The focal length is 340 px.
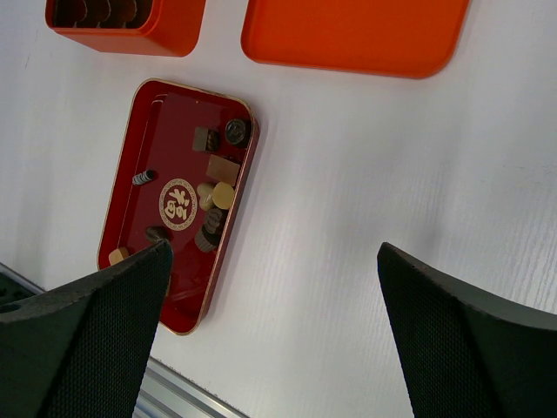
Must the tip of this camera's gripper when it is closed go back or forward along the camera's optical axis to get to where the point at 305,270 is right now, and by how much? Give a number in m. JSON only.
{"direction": "forward", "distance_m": 0.146}

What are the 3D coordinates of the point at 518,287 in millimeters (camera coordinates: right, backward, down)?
(158, -223, 52)

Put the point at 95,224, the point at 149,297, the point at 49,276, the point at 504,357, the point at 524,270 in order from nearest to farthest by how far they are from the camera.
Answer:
the point at 504,357 → the point at 149,297 → the point at 524,270 → the point at 95,224 → the point at 49,276

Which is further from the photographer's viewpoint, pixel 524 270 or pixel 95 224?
pixel 95 224

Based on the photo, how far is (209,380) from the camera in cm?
34.7

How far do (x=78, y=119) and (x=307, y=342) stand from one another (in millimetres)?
408

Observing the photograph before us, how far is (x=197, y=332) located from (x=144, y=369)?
24.6 cm

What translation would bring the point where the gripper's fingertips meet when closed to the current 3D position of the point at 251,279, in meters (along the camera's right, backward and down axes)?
(-0.023, -0.172, 0.049)

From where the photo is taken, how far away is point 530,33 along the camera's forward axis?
0.722ft

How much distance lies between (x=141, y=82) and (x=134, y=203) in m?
0.141

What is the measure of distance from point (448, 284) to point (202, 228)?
0.262 m

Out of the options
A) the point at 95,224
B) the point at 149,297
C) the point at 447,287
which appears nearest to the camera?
the point at 447,287

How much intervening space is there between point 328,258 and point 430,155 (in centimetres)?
11.3

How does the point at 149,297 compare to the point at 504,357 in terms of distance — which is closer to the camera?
the point at 504,357

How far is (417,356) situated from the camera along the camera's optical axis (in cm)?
10.7

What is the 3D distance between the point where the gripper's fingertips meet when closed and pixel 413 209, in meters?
0.148

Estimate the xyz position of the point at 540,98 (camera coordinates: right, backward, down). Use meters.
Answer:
(0.168, -0.217, -0.071)

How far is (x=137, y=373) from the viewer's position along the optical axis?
115mm

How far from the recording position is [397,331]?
0.125 metres

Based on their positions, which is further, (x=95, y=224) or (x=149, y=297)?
(x=95, y=224)

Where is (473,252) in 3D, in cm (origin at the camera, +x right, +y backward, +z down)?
(13.5, -23.6, 3.1)

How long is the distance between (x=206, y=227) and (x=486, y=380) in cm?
27.8

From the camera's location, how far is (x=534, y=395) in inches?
2.44

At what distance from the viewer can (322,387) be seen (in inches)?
11.35

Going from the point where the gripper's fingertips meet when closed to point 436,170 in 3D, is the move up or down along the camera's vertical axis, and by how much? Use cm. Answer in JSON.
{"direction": "up", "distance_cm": 4.6}

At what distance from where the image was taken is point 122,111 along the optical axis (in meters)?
0.410

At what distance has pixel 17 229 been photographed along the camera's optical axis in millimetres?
529
